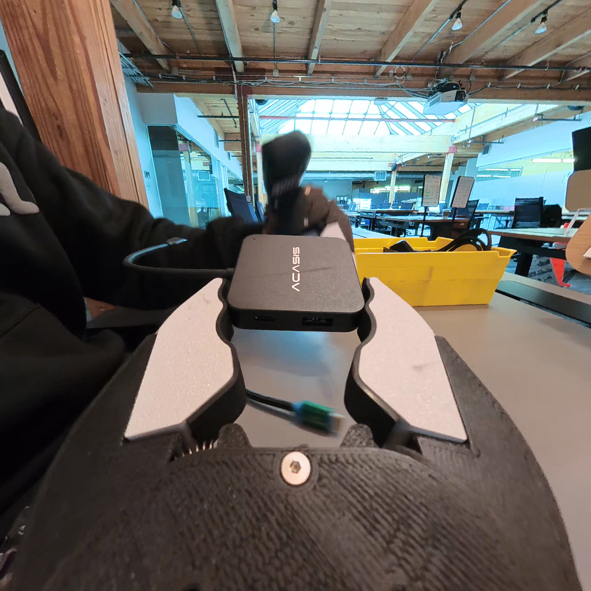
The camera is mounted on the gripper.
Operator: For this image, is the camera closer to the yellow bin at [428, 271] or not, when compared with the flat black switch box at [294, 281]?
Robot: no
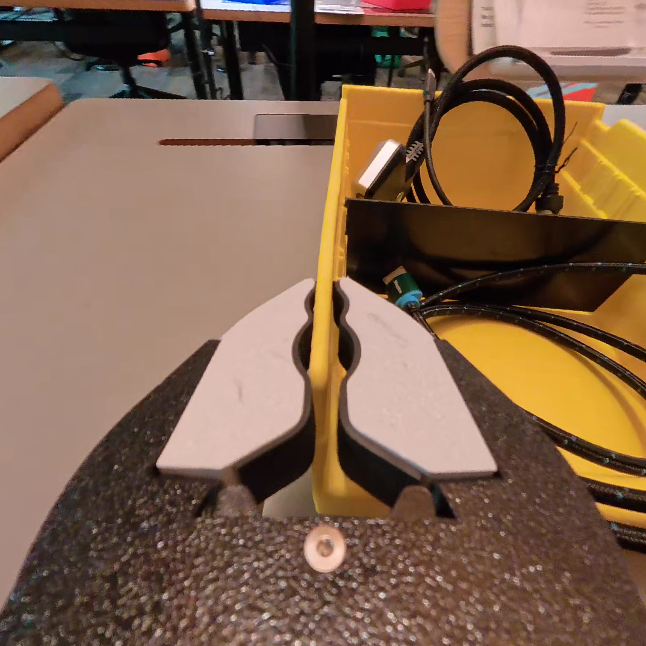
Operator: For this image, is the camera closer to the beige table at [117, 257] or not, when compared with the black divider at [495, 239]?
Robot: no
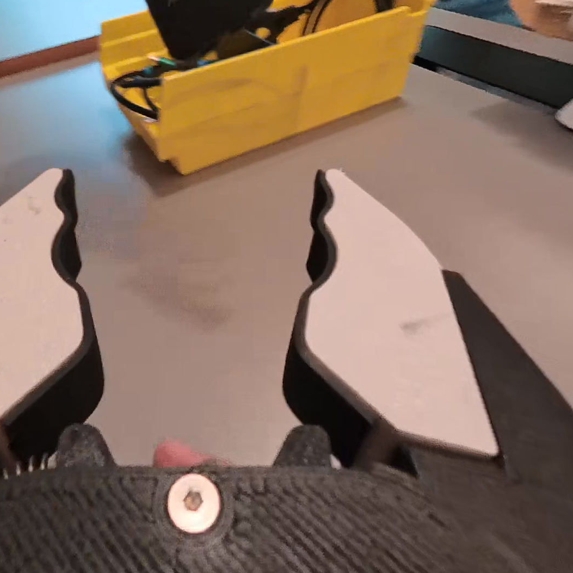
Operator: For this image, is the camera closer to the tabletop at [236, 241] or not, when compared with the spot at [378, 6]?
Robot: yes
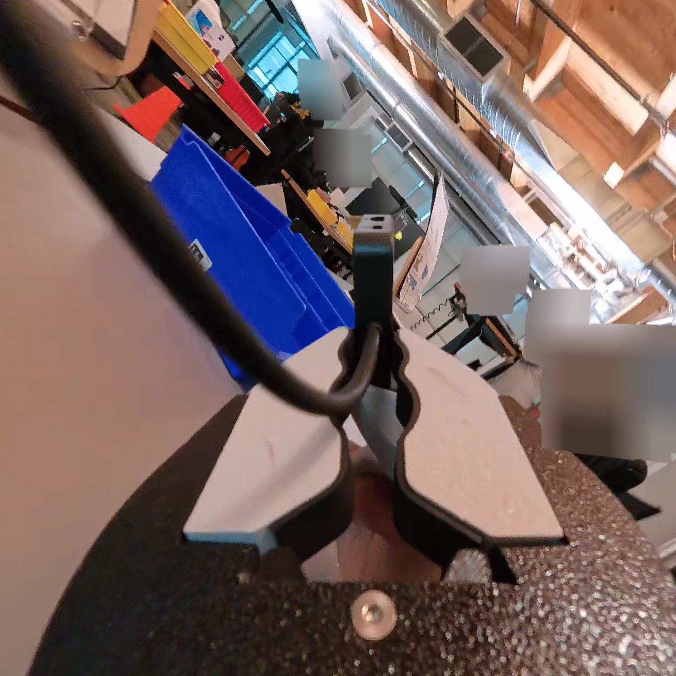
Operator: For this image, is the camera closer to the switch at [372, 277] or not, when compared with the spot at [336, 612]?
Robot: no
